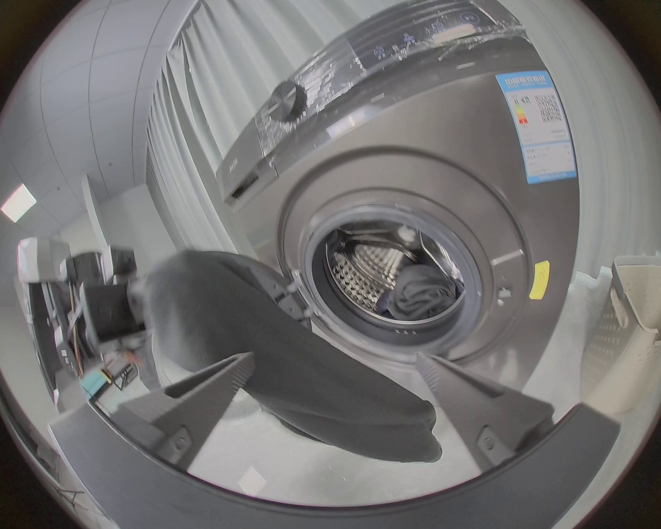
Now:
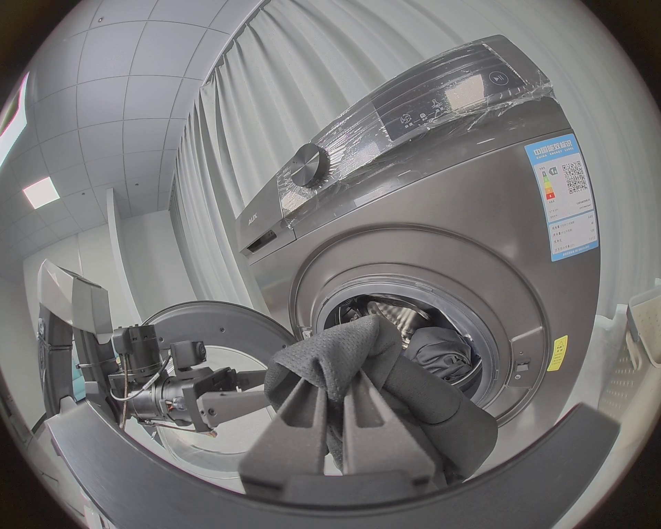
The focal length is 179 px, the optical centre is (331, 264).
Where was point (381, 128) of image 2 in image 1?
[355, 60]
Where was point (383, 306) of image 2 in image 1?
[371, 249]
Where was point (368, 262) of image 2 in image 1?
[349, 190]
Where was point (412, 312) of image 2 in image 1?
[399, 254]
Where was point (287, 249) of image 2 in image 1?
[270, 189]
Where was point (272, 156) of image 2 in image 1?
[250, 106]
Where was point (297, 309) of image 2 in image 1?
[284, 250]
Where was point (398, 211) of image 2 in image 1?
[374, 136]
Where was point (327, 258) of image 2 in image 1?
[309, 192]
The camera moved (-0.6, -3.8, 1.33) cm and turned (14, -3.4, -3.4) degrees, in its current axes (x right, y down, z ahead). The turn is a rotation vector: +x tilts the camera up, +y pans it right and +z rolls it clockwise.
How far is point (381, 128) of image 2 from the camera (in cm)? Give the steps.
In image 1: (355, 60)
Lens distortion: too large to triangulate
Depth by eye ≈ 15.9 cm
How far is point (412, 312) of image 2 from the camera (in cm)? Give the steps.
In image 1: (399, 254)
Lens distortion: small
Without the rotation = (399, 254) rotated by (-14, 3.4, 3.4) degrees = (412, 303)
Parallax in y = 303 - 312 = -9 px, too small to triangulate
Depth by eye ≈ 53.4 cm
